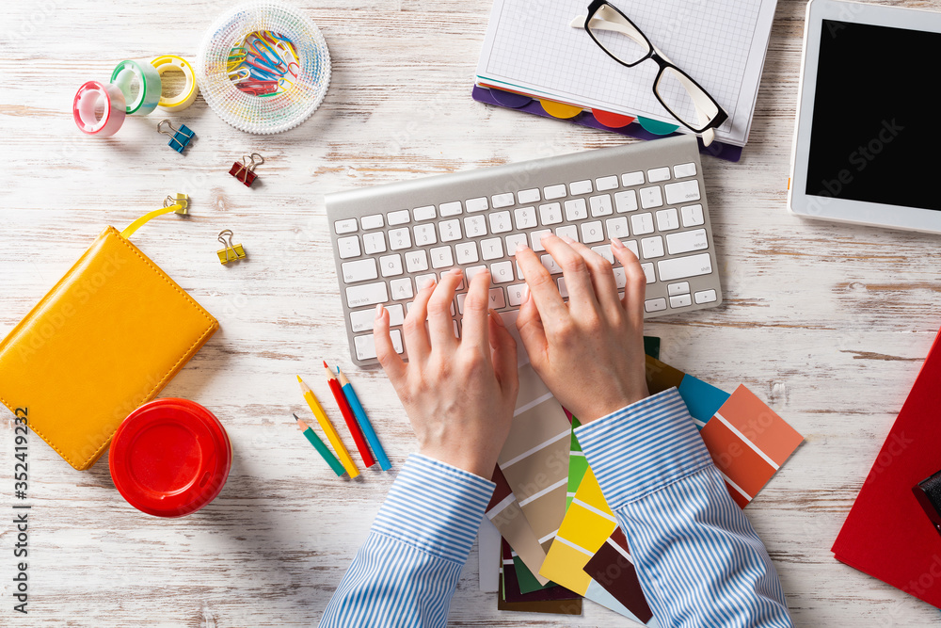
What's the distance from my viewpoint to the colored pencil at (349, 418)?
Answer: Approximately 531 millimetres.
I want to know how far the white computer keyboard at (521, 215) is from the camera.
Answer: Approximately 512 millimetres.
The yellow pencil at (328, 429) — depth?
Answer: Approximately 533 millimetres.
